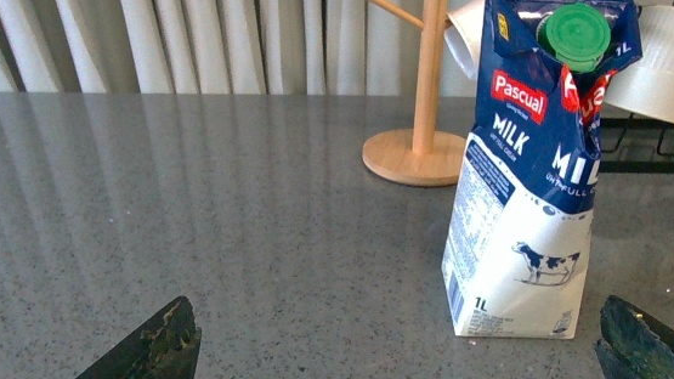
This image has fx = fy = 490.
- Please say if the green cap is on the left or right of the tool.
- right
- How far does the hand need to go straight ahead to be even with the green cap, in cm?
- 15.5 centimeters
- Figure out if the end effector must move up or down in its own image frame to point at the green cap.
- up
